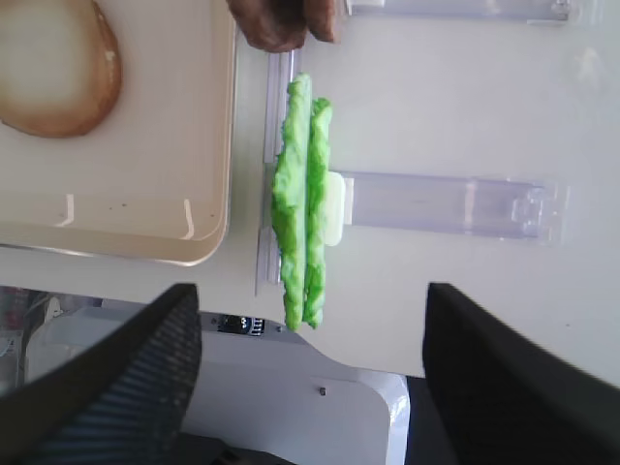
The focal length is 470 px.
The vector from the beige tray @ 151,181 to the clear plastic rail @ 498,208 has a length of 220 mm.
